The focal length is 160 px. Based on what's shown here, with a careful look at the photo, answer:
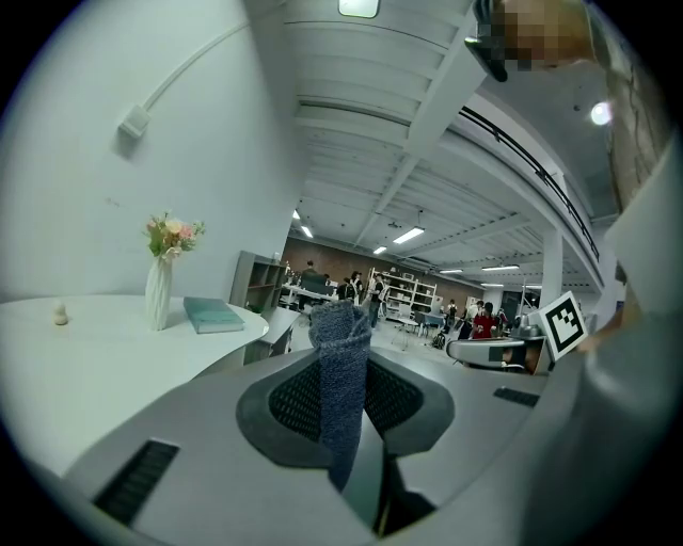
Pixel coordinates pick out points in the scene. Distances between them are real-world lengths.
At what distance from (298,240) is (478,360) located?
5241 millimetres

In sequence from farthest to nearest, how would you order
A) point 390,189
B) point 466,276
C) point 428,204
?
point 466,276
point 428,204
point 390,189

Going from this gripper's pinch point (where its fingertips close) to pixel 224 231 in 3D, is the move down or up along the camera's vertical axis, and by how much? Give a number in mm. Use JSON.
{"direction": "up", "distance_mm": 300}

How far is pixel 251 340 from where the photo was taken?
46.8cm

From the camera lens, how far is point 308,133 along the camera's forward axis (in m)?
1.586

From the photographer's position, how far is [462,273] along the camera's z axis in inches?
194.68

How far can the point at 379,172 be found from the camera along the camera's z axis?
81.44 inches

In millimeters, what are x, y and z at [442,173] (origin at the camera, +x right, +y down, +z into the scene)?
(1333, -1270, 1708)

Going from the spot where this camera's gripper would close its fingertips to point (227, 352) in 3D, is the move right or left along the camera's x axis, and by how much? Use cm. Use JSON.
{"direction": "left", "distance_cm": 31.5}

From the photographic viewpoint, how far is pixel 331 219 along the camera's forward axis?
434.7 cm

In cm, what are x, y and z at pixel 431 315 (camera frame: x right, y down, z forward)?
(309.5, 152.6, 492.4)

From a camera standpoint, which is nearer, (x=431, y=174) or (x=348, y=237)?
(x=431, y=174)

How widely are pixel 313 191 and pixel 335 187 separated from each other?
0.587 m

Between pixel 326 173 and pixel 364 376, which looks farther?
pixel 326 173

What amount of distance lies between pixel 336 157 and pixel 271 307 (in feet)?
7.193

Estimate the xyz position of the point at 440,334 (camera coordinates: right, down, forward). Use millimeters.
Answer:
(2979, 1918, 4166)

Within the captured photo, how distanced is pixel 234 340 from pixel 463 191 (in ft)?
9.538

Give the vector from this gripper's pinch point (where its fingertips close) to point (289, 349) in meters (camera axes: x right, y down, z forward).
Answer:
(-0.778, 1.157, 2.145)

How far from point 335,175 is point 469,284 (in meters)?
5.891

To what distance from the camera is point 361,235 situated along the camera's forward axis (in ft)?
14.993

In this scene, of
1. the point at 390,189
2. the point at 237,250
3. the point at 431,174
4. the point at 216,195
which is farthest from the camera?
the point at 390,189

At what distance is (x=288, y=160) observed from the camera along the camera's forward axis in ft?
4.680

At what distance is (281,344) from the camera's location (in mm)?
1732

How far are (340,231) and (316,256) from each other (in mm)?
1091

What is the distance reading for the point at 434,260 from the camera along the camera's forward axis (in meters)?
5.217

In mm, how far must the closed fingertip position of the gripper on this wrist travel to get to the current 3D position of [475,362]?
184

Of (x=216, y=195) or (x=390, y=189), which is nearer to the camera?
(x=216, y=195)
